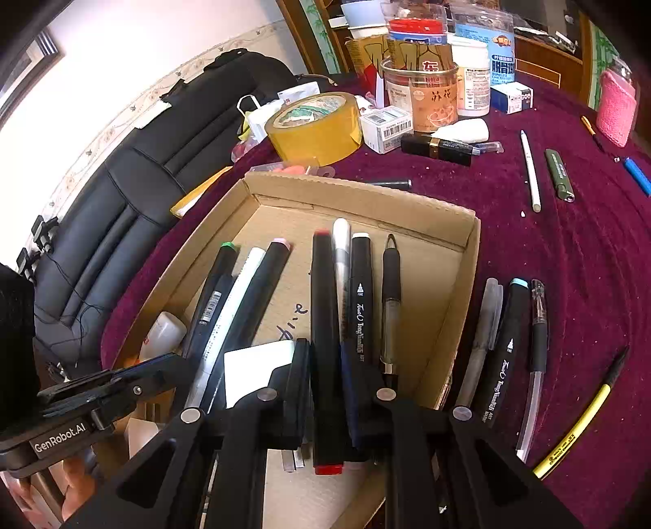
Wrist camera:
Of the surface at x=269, y=226 and the surface at x=120, y=393, the one nearer the lens is the surface at x=120, y=393.
The camera is separated from the surface at x=352, y=170 by 0.232 m.
In this image, the depth of the surface at x=433, y=308 is roughly 0.144 m.
The surface at x=333, y=278 appears at a camera distance of 0.144 m.
The distance from the surface at x=269, y=226 to the surface at x=352, y=170 is 0.100 m.
Between the surface at x=330, y=456 and the surface at x=274, y=195, the lens is nearest to the surface at x=330, y=456.
